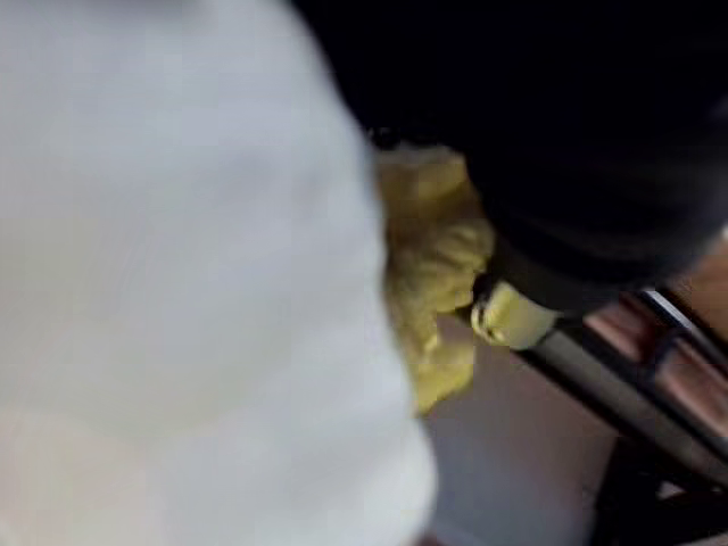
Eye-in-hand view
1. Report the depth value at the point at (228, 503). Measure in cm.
7.4 cm
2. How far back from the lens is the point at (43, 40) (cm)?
5.9 cm
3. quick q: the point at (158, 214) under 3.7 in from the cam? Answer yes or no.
yes
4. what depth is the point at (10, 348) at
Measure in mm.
59 mm
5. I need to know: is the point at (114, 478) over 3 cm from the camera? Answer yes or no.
yes
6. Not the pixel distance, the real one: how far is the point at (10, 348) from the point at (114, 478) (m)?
0.029 m
